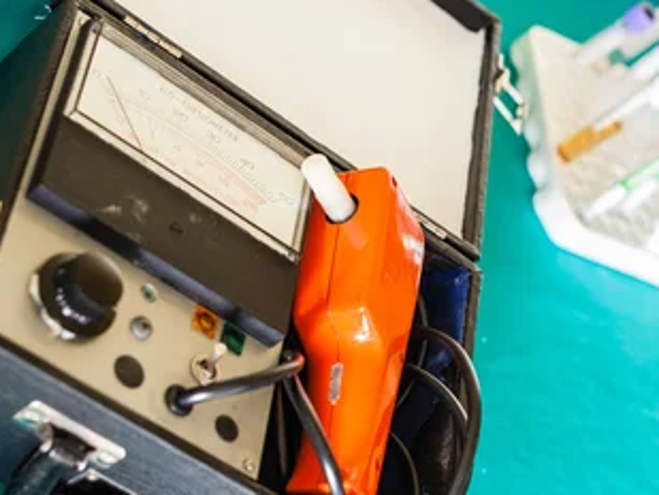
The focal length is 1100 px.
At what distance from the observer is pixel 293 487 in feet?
2.30

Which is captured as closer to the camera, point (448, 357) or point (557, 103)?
point (448, 357)

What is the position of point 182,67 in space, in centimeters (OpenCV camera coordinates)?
(-10, -12, 76)

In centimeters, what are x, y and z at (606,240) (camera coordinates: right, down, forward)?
(30, -1, 118)

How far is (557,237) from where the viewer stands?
3.91ft

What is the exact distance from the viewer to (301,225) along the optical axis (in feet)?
2.47

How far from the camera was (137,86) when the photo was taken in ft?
2.31

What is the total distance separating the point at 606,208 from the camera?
1188mm

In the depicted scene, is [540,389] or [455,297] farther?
[540,389]

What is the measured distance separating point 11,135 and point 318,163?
187 millimetres

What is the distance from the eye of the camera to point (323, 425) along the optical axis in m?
0.71

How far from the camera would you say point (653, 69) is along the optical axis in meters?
1.21

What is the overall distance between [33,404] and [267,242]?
0.62 ft

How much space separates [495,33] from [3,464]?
0.63 metres

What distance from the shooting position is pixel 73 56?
677 mm

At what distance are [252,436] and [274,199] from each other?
16 cm

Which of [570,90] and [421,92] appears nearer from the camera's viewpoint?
[421,92]

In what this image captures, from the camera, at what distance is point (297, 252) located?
0.73 m

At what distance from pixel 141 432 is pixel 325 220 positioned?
0.72 feet

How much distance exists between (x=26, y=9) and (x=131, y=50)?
214mm

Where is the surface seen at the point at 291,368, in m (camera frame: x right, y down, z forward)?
(-0.02, 0.07, 0.67)

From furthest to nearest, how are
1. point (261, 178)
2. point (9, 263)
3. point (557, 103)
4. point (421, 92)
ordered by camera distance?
point (557, 103) → point (421, 92) → point (261, 178) → point (9, 263)

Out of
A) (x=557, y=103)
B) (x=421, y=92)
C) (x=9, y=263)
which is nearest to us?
(x=9, y=263)
